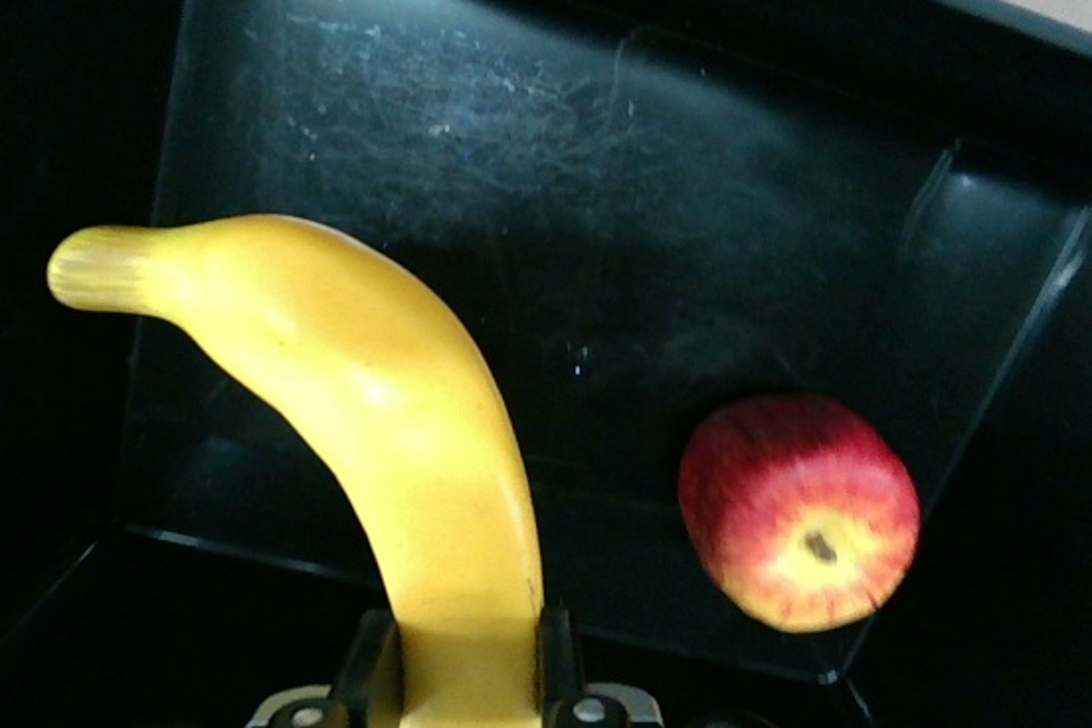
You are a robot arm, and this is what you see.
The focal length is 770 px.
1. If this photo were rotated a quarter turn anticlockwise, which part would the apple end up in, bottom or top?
top
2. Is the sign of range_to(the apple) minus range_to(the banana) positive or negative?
positive
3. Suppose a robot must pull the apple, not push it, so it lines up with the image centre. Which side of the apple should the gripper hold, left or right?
left
